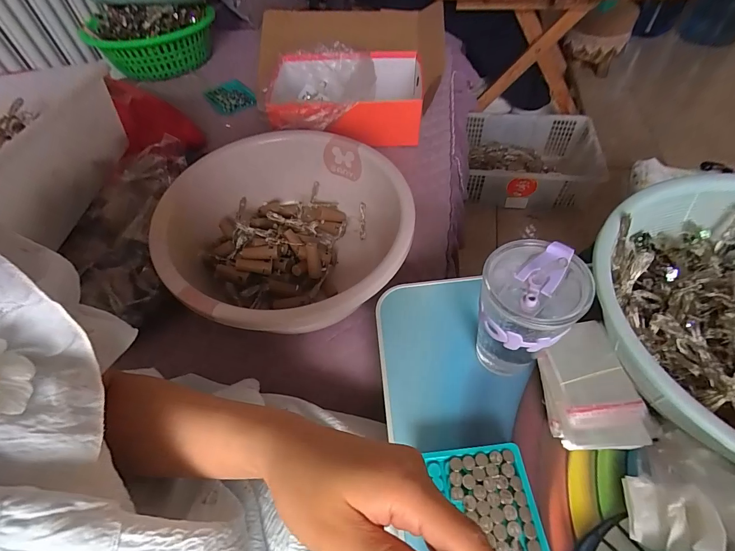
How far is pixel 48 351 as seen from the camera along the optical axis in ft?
0.650

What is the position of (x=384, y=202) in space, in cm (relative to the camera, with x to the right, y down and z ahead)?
(2.6, -11.4, 57.7)

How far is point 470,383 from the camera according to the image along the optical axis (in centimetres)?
43.5

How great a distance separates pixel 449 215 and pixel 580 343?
339 mm

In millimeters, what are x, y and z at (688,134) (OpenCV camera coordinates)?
(1284, -563, 1471)

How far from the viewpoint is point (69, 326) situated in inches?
8.03

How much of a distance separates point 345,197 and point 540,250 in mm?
370

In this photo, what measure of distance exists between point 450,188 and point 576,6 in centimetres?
64.5

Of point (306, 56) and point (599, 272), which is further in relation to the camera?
point (306, 56)

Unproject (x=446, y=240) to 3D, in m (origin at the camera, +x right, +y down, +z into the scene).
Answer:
(0.138, -0.061, 0.646)

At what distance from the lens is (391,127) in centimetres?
69.6

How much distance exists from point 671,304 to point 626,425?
0.410ft

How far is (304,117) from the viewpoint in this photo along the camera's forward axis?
2.209ft

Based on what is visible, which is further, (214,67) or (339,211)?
(214,67)

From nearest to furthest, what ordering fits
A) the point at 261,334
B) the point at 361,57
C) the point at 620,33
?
1. the point at 261,334
2. the point at 361,57
3. the point at 620,33

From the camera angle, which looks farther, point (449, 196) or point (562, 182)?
point (562, 182)

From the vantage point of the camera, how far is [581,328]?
1.284 ft

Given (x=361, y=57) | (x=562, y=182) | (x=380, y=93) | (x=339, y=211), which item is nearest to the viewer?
(x=339, y=211)

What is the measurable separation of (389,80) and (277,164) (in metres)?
0.369

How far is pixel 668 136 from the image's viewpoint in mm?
1501

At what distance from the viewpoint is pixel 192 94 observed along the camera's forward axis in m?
0.878

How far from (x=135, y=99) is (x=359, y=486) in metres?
0.801

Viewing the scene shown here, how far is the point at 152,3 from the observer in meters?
0.836
